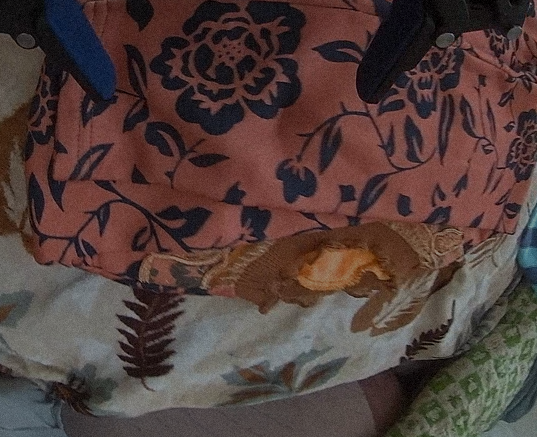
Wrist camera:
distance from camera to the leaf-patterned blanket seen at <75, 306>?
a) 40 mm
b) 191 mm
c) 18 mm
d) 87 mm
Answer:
b)
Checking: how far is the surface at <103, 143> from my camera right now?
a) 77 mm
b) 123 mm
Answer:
b)
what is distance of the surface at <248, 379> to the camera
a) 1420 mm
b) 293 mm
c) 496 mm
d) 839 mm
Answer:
b)
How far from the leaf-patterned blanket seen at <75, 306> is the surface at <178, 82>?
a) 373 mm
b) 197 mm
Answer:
b)
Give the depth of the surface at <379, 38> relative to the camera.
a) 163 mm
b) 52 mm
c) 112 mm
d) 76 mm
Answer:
d)
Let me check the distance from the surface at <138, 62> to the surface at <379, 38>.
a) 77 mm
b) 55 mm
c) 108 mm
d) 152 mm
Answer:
c)
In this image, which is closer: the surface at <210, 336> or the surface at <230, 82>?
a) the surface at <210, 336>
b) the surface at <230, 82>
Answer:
b)
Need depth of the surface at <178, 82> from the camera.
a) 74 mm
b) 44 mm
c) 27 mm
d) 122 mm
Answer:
d)
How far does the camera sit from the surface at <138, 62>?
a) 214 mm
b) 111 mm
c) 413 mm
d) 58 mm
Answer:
b)
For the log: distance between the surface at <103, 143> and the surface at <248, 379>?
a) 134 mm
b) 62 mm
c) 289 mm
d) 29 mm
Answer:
c)
